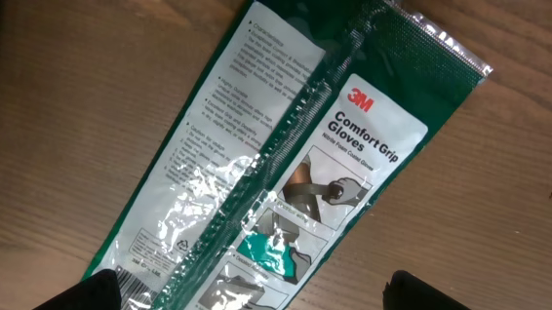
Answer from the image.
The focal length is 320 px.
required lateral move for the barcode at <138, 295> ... Left.
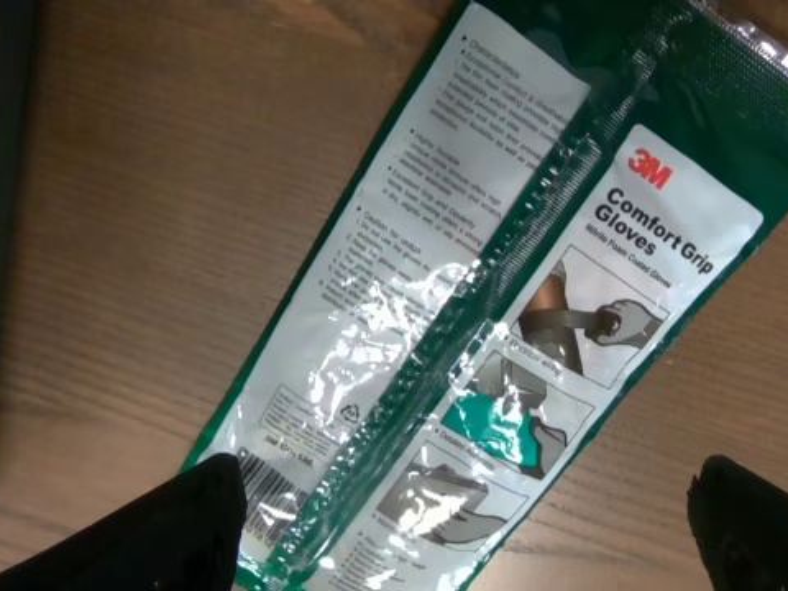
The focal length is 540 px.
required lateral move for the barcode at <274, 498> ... Left.
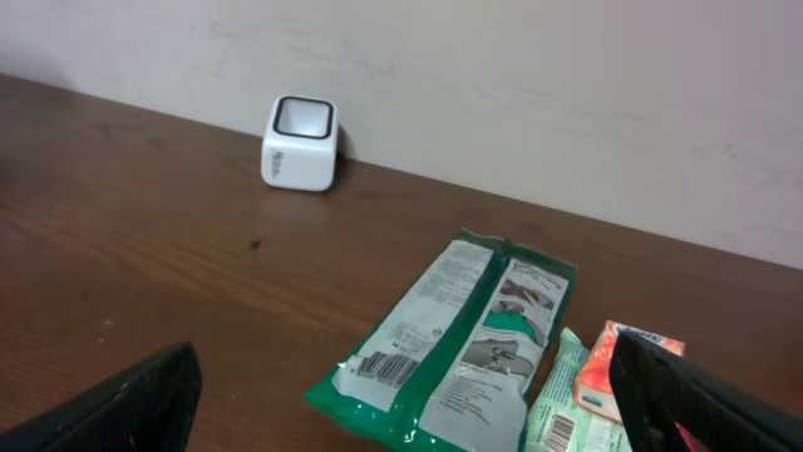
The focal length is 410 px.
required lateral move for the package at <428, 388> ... Right.
